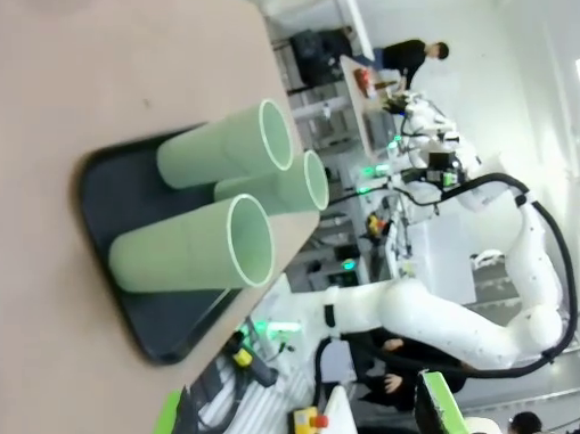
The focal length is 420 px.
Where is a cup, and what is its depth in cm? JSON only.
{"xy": [250, 142], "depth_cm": 45.3}
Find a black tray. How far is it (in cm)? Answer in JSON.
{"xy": [125, 196], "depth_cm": 45.7}
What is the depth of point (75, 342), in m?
0.362
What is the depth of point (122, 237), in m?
0.423
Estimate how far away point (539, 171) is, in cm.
442.8
